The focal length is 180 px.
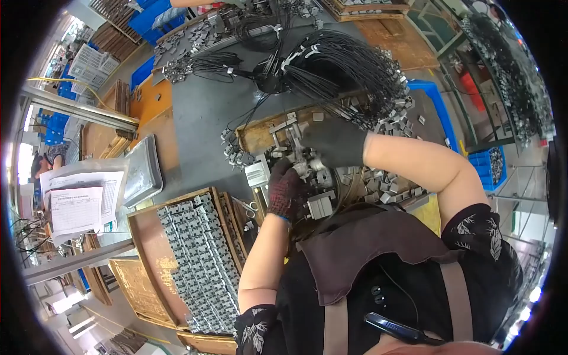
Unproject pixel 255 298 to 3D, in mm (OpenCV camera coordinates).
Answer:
(-58, 235, 306)

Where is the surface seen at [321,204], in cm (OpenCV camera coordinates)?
(9.8, 6.1, 47.8)

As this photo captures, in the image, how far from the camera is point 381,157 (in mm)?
263

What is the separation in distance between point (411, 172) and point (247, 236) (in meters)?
0.49

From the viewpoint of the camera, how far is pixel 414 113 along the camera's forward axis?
54.7cm

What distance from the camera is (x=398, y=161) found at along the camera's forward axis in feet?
0.85

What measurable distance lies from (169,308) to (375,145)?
88.7cm

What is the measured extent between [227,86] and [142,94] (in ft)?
1.86

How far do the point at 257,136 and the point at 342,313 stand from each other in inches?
20.62

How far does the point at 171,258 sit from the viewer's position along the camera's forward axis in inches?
19.51

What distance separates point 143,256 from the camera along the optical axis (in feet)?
1.64

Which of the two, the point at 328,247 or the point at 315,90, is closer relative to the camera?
the point at 328,247

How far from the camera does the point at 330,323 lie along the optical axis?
0.520 ft

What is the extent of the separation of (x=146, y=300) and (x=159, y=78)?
1.22 m

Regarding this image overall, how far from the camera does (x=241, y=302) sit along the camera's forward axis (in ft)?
1.02

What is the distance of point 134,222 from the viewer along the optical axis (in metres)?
0.50

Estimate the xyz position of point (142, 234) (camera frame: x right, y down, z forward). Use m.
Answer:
(-0.528, 0.196, 0.500)

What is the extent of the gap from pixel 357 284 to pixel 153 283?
0.74 meters

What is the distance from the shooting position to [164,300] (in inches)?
19.33
